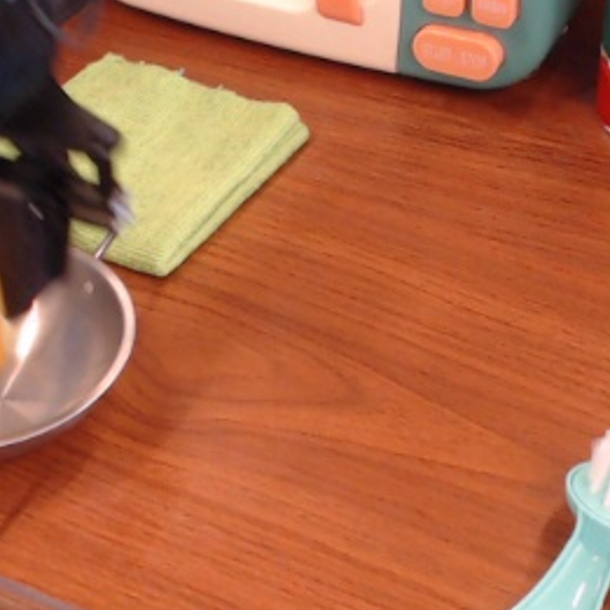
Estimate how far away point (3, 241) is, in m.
0.411
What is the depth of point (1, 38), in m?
0.391
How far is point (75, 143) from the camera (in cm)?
38.9
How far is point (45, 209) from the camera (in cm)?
40.9
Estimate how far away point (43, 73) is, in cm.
41.5
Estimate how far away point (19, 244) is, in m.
0.409
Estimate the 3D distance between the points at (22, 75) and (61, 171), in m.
0.029
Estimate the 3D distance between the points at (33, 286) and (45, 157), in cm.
4.1
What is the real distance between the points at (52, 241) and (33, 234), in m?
0.030
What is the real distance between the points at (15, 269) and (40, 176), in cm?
3.2
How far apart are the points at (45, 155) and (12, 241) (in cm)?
2.7
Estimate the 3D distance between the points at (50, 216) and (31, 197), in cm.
1.4
